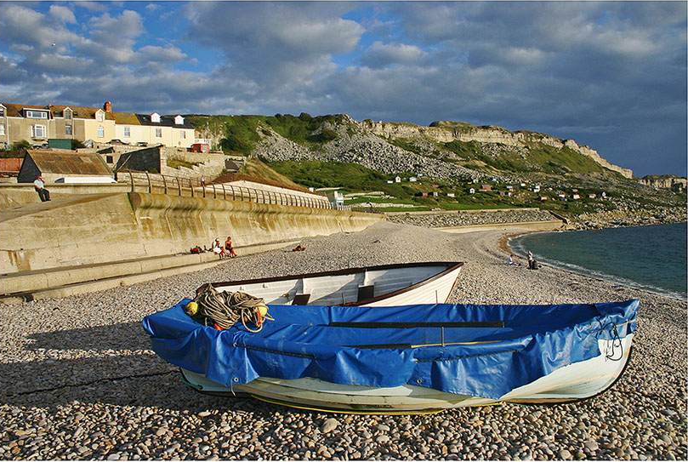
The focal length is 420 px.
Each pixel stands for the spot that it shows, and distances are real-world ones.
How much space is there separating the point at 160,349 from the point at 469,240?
43.0m

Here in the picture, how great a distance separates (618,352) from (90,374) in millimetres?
9229

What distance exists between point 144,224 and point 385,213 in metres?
46.6

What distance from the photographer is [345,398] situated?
6.08m

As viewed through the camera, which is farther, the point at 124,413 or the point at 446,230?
the point at 446,230

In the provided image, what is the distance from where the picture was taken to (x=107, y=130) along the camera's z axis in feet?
159

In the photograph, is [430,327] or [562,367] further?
[430,327]

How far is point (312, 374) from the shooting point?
602 cm

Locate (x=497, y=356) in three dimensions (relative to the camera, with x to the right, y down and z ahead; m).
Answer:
(2.21, 1.82, 6.00)

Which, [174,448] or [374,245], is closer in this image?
[174,448]

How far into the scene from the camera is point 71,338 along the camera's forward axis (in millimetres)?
9531

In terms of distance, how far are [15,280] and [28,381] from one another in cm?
766

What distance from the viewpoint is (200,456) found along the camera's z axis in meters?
5.31

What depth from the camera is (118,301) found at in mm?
13028

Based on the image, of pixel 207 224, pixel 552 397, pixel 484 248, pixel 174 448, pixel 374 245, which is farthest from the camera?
pixel 484 248

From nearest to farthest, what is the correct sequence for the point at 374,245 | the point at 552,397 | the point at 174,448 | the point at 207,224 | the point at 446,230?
the point at 174,448
the point at 552,397
the point at 207,224
the point at 374,245
the point at 446,230

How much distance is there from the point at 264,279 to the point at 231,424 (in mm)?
5050

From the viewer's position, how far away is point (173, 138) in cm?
5027

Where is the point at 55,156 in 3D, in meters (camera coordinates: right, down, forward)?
(-18.13, -4.70, 26.10)

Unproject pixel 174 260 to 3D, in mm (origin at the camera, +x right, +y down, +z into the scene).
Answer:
(-7642, 1347, 18760)

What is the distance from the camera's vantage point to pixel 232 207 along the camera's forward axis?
971 inches

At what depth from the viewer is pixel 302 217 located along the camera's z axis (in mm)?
34052

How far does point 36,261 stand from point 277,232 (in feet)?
52.4
